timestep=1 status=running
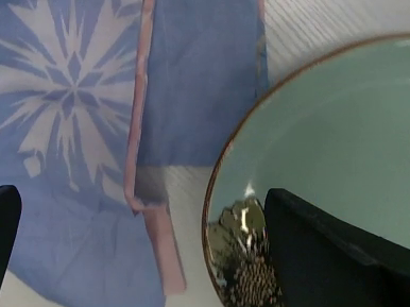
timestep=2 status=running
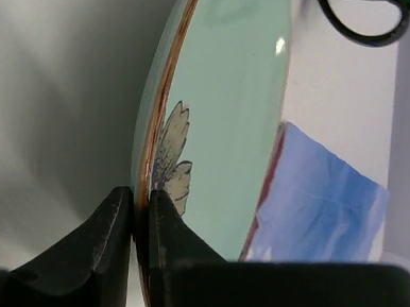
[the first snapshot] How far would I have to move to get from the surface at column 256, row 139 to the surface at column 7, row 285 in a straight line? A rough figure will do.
Roughly 199mm
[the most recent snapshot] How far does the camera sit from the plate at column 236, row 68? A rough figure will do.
Roughly 226mm
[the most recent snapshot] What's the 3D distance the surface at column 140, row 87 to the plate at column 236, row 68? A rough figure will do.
Roughly 58mm
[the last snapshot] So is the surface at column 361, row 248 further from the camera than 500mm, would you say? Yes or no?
Yes
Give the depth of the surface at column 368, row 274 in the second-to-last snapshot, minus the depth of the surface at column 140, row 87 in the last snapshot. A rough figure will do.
-111mm
